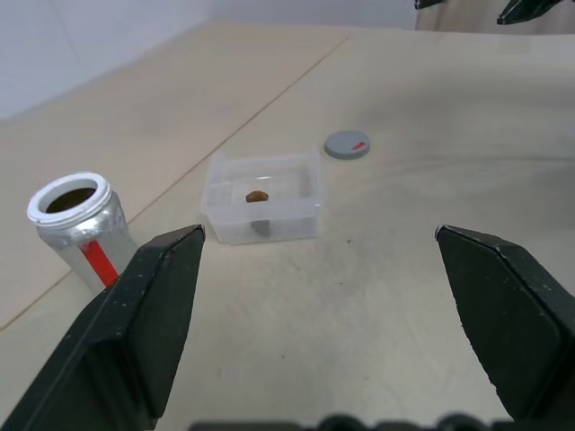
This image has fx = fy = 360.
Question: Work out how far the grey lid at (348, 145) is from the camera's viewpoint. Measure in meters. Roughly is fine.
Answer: About 0.38 meters.

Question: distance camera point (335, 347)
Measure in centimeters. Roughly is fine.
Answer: About 22 centimeters.

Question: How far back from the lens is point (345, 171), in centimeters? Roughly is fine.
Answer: About 35 centimeters.

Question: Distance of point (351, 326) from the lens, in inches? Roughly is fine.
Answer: About 9 inches.

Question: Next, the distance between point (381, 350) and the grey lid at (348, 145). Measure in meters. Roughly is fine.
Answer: About 0.23 meters.

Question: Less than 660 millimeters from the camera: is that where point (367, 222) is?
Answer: Yes.

